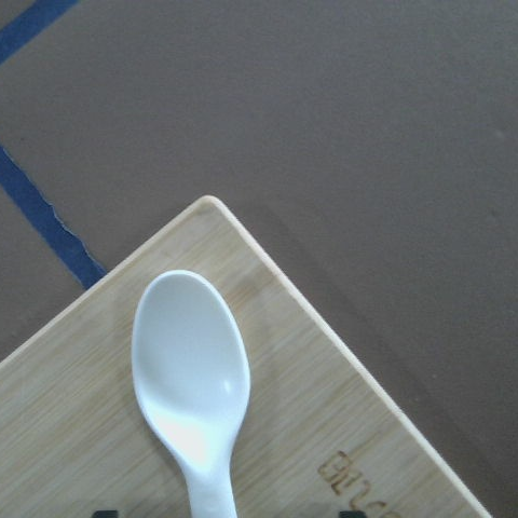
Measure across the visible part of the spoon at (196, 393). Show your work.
True span ≈ 3.3 cm
Endpoints: (136, 393), (248, 393)
Apparent span = 248 - 136 = 112 px
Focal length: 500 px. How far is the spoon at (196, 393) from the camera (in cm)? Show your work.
Depth = focal length * true span / apparent span = 500 * 3.3 / 112 = 14.7 cm
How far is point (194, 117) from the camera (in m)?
0.177
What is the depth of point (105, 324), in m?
0.159
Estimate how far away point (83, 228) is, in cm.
17.5
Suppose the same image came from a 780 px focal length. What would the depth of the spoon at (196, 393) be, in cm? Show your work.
Depth = focal length * true span / apparent span = 780 * 3.3 / 112 = 23.0 cm
